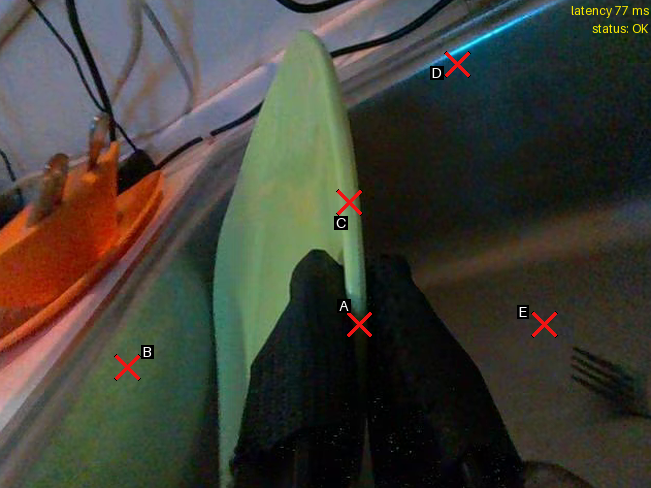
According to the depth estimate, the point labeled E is 294 mm from the camera.
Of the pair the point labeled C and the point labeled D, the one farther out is the point labeled D.
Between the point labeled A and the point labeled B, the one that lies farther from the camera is the point labeled B.
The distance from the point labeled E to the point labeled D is 189 mm.
